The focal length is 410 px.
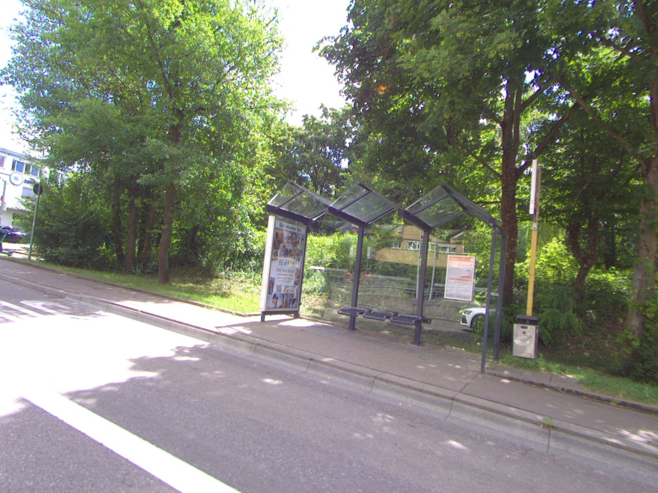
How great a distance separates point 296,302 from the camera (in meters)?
9.66

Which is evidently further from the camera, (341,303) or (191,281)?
(191,281)

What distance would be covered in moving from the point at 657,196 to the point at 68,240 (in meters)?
18.9

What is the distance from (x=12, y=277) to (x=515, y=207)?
534 inches

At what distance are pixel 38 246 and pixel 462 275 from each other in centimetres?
1652

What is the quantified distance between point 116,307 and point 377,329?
6.18m

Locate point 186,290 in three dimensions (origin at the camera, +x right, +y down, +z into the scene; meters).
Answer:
(-4.54, 1.34, 12.85)

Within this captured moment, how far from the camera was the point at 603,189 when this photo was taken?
31.2 ft

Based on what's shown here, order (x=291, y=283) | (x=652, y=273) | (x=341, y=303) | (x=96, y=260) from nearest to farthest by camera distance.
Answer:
(x=652, y=273) < (x=291, y=283) < (x=341, y=303) < (x=96, y=260)

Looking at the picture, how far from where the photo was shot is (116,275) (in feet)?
49.2

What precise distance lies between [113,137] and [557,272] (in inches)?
560

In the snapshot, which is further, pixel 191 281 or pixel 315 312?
pixel 191 281

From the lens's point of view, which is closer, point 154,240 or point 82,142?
point 82,142

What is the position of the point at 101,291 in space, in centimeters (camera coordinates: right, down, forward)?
(-574, 109, 1016)

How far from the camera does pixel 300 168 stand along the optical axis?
30.7 meters

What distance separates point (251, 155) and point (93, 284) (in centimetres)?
581

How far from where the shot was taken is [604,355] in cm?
926

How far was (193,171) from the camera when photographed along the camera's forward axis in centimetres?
1077

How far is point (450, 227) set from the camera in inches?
487

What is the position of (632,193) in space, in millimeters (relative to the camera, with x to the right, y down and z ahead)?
(6717, -1132, 9073)

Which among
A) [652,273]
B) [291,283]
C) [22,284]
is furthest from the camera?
[22,284]

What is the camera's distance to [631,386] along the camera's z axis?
6.26m

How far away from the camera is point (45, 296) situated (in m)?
9.13
